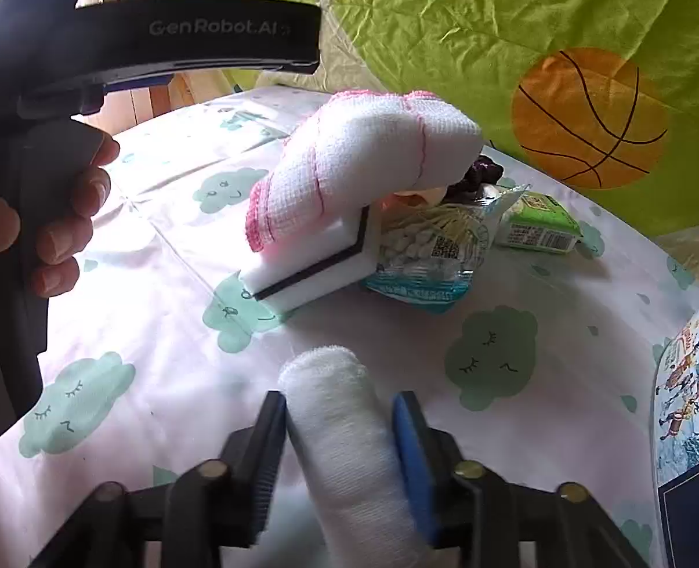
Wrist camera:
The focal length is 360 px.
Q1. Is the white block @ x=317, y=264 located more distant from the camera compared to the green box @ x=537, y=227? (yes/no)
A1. No

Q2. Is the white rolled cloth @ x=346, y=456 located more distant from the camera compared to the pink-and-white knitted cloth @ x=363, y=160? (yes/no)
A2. No

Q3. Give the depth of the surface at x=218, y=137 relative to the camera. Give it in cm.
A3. 32.7

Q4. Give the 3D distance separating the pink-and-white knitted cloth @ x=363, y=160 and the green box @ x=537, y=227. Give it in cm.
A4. 14.4

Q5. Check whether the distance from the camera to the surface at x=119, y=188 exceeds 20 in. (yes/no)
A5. No

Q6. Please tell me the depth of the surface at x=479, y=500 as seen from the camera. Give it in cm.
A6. 6.2

